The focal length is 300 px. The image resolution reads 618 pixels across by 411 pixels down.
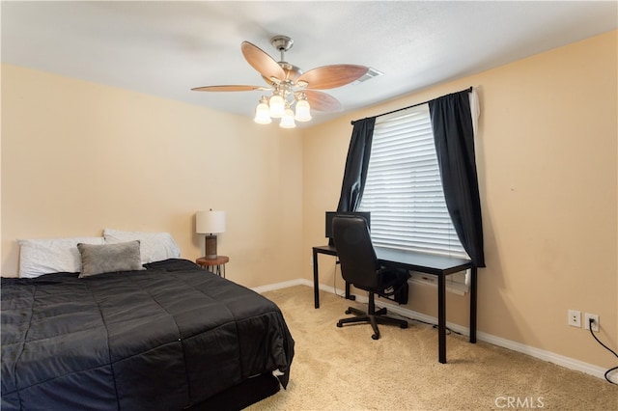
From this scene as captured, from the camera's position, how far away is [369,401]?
1852 mm

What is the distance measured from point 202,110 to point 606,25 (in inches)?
145

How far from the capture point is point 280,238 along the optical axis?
4379 millimetres

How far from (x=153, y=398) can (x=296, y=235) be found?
10.6 feet

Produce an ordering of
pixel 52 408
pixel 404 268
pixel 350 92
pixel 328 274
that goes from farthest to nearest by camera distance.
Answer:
pixel 328 274 > pixel 350 92 > pixel 404 268 > pixel 52 408

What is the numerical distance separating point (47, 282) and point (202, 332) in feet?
5.20

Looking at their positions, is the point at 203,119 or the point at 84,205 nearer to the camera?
the point at 84,205

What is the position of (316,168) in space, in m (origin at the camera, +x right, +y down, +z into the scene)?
(0.11, -0.54, 4.38)

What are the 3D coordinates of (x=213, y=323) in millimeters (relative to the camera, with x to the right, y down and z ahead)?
(-520, 647, 1637)

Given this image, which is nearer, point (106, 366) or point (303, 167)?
point (106, 366)

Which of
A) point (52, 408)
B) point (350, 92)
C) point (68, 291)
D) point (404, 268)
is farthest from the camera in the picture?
point (350, 92)

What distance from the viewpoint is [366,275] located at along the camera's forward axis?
9.05 ft

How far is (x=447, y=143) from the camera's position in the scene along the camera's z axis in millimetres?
2799

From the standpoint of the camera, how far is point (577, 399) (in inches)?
72.3

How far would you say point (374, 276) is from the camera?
8.87 ft

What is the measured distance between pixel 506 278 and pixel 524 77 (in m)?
1.66

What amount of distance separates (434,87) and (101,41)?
288cm

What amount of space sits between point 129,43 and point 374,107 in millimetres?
2506

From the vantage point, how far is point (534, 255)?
7.81 feet

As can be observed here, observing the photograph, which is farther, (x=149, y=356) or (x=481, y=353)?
(x=481, y=353)

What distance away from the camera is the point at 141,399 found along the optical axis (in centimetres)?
138

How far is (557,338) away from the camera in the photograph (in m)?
2.26

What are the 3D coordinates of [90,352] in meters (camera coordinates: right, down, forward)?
(-0.97, 0.65, 1.32)
